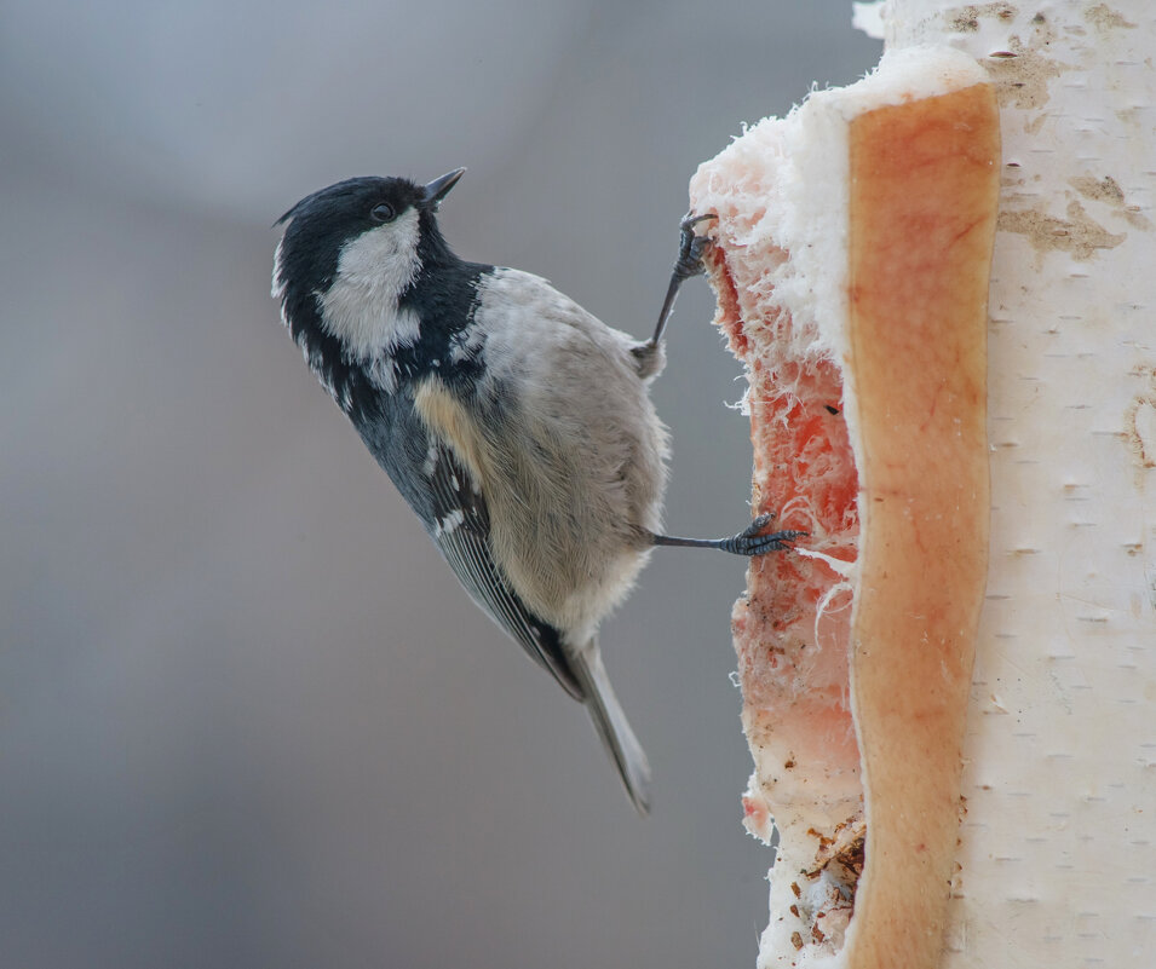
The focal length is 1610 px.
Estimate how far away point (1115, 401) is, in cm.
15.7
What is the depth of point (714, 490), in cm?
33.2
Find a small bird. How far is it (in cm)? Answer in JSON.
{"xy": [495, 420], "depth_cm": 23.5}
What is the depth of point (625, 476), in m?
0.24
